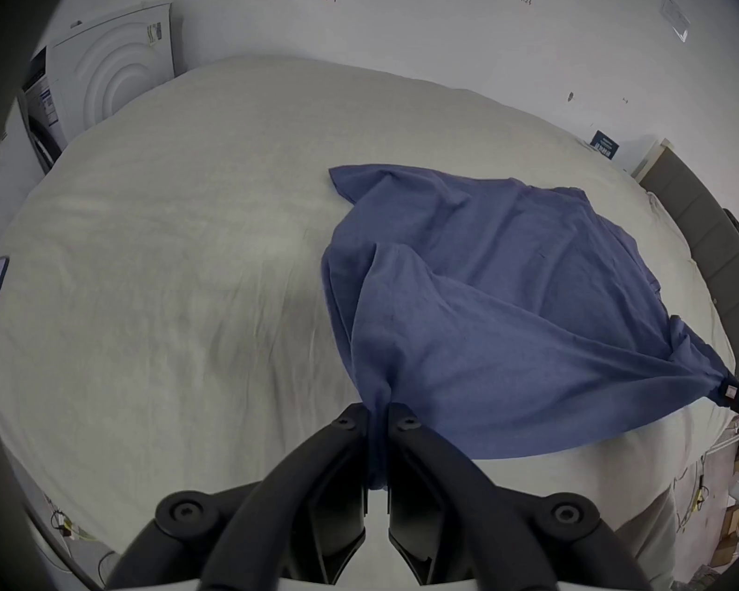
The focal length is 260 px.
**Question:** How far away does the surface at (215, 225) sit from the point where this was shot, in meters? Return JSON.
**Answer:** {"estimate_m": 0.224}

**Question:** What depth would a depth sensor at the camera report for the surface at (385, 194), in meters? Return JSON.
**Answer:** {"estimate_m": 0.246}

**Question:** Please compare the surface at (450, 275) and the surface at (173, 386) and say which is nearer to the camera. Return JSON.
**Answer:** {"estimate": "surface at (173, 386)"}

